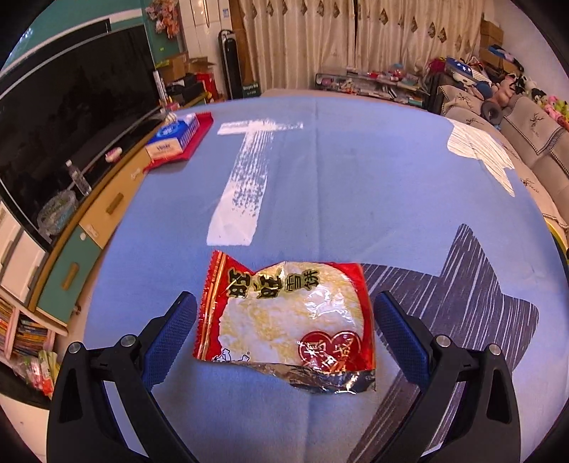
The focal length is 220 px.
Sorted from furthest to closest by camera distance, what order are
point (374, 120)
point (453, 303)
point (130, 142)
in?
point (130, 142), point (374, 120), point (453, 303)

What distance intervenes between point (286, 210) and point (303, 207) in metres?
0.014

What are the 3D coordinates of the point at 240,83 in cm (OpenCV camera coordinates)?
(-43.9, -157.2, 185.8)

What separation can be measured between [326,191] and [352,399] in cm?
16.2

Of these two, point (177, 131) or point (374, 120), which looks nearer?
point (177, 131)

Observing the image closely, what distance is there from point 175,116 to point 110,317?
30.3 centimetres

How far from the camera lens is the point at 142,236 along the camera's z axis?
0.172 m

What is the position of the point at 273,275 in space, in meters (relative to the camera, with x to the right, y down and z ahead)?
(-0.005, 0.024, 0.127)

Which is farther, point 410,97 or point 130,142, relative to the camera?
point 410,97

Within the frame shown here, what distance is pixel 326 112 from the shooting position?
0.275 m

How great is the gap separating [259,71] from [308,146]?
261.8cm

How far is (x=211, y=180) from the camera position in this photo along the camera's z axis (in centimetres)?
20.9

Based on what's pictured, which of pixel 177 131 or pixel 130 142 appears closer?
pixel 177 131

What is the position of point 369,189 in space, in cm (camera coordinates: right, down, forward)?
(8.0, -4.2, 18.9)

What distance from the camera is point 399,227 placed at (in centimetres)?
16.2

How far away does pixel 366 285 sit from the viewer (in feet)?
0.445

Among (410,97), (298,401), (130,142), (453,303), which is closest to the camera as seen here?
(298,401)

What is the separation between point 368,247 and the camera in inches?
6.01

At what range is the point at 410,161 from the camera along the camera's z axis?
215 mm

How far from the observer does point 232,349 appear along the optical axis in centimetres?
10.5

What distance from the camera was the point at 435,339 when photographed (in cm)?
6.1

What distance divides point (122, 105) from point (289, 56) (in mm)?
1857

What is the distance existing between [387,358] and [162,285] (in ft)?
0.525
